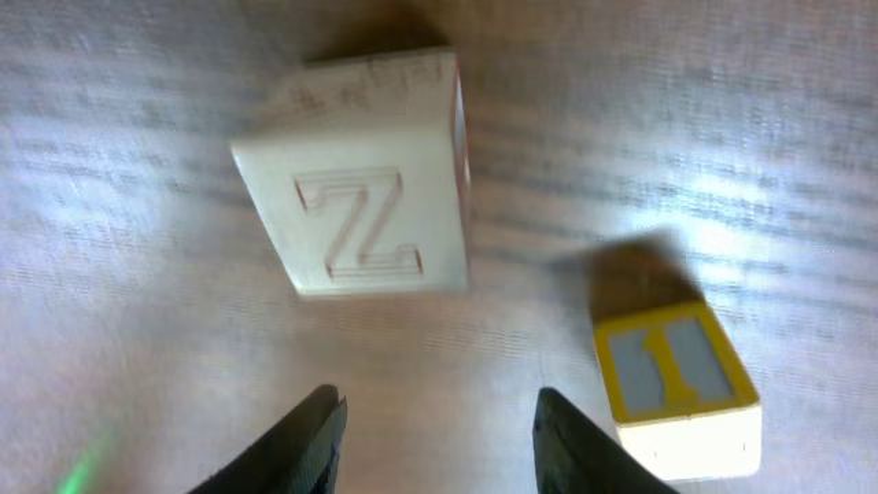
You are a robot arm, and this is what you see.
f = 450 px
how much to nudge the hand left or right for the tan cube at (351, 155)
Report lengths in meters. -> left: 0.011 m
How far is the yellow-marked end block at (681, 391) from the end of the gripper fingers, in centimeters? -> about 5.6 cm
